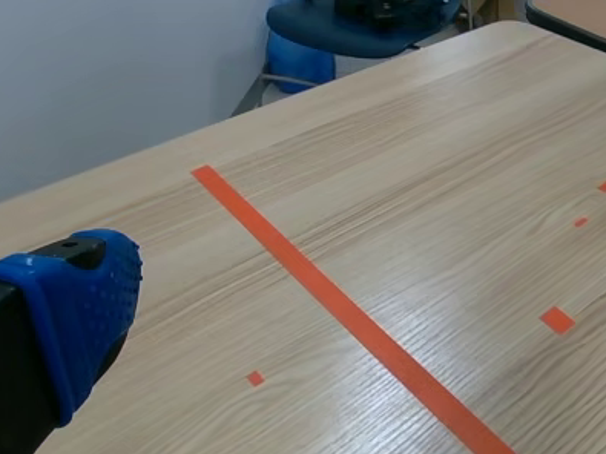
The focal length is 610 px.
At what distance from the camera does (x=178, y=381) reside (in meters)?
0.397

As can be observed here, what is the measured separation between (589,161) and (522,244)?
0.497 ft

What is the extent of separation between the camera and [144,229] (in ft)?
1.695

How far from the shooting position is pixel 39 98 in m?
1.049

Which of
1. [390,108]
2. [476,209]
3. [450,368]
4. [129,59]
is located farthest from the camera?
[129,59]

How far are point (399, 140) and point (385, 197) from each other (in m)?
0.094

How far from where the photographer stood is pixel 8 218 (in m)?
0.534

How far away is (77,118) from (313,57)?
1.115m

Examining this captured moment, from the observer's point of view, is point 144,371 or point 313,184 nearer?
point 144,371

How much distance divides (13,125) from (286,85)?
1347 millimetres

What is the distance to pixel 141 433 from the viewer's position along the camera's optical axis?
1.214 ft

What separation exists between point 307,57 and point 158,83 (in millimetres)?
797

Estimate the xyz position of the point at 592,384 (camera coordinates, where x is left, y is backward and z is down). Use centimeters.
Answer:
(-18.9, -38.0, 10.3)

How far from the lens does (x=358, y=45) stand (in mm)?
1553

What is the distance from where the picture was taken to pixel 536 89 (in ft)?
2.235

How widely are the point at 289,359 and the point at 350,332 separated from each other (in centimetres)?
4.8

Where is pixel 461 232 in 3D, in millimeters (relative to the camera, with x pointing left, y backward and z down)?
(-132, -499, 5)

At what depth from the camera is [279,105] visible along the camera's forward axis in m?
0.668

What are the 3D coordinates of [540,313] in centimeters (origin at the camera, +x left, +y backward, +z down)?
(-17.3, -42.8, 6.3)

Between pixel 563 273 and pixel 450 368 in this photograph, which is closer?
pixel 450 368

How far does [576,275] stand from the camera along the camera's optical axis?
0.456 m

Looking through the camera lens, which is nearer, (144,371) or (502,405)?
(502,405)

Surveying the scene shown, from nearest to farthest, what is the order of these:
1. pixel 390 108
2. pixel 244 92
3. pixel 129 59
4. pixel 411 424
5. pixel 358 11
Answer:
pixel 411 424 → pixel 390 108 → pixel 129 59 → pixel 358 11 → pixel 244 92
